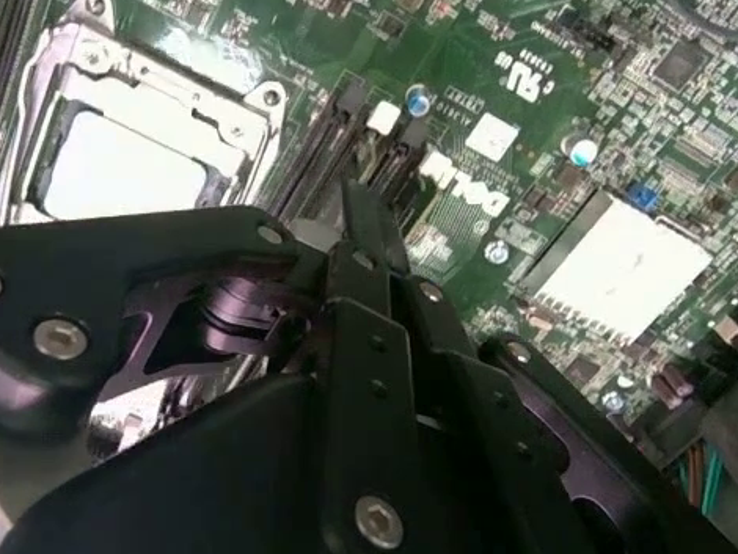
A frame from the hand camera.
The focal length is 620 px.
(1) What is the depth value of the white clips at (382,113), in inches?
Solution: 6.8 in
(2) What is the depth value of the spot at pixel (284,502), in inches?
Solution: 2.8 in
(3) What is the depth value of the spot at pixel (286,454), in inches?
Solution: 3.0 in
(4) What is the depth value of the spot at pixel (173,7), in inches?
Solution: 6.7 in
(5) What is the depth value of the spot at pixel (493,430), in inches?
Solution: 3.6 in
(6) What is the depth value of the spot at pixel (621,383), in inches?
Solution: 10.1 in
